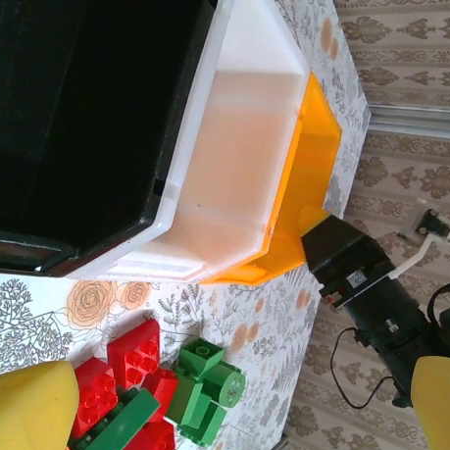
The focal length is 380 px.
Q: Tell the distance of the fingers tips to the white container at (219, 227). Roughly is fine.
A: Distance from the claw tips to the white container at (219, 227) is estimated at 8 inches.
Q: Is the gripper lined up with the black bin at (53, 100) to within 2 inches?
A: No
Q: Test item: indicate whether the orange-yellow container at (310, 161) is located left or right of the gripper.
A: In the photo, the orange-yellow container at (310, 161) is found to the right of the gripper.
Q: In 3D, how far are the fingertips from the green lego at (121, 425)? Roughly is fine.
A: The gap between the jaw tips and the green lego at (121, 425) is about 9 inches.
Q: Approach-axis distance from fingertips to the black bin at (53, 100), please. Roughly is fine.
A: The gripper's remaining advance to be level with the black bin at (53, 100) is 6 inches.
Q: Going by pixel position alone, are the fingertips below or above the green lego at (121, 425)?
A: The fingertips appear above the green lego at (121, 425) in the picture.
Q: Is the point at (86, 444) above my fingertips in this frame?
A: No.
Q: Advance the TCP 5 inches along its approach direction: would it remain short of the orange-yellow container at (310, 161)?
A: Yes
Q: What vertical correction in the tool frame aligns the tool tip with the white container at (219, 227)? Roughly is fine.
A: The up/down offset of the white container at (219, 227) from the tool axis, in the gripper frame, is 2 inches down.
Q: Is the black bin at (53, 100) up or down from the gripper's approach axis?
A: To aim directly at the black bin at (53, 100), the end effector must shift, in its own frame, up.
